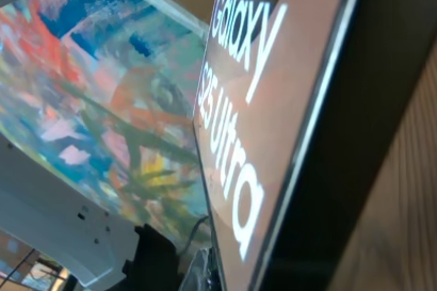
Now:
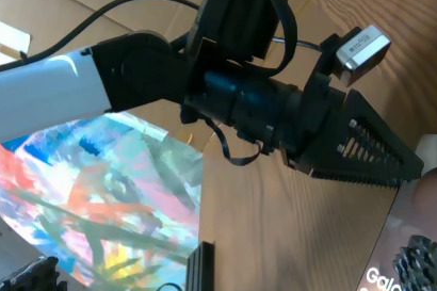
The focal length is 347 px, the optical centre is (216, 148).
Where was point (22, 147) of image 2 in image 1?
[69, 35]
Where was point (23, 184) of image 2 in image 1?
[68, 76]
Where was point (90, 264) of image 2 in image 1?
[126, 167]
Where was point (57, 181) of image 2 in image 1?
[101, 78]
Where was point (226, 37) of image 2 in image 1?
out of view
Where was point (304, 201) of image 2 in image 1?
[414, 164]
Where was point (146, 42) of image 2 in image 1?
moved
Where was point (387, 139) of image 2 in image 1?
moved
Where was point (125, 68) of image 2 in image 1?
moved
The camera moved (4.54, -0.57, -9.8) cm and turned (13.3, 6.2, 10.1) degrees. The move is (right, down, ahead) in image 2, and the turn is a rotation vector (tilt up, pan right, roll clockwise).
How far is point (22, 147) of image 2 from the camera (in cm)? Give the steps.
Same point in image 1: (69, 35)
Lens distortion: small
With the camera's turn undone = (69, 35) rotated by (-13.3, -6.2, -10.1) degrees = (18, 146)
Parallax in x = 18 − 22 = -4 px, too small to triangulate
Estimated depth ≈ 97.9 cm
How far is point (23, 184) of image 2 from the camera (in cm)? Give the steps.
Same point in image 1: (68, 76)
Lens distortion: small
With the camera's turn undone = (68, 76) rotated by (-13.3, -6.2, -10.1) degrees = (20, 187)
Parallax in x = 20 − 23 = -3 px, too small to triangulate
Estimated depth ≈ 105.4 cm
